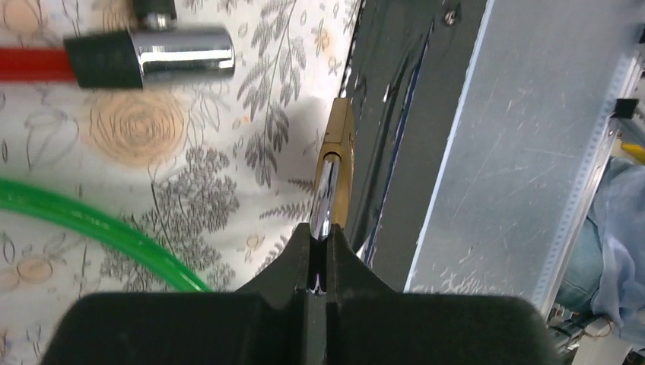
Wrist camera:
**How much farther from the viewer is the surface at <478, 61> than the surface at <348, 137>?**
It's 11.6 centimetres deeper.

**Of the surface at <147, 169> and the surface at <589, 215>, which one is farther from the camera?**
The surface at <589, 215> is more distant.

**what is distance of the surface at <165, 308> to the camera**
Close to 3.3 centimetres.

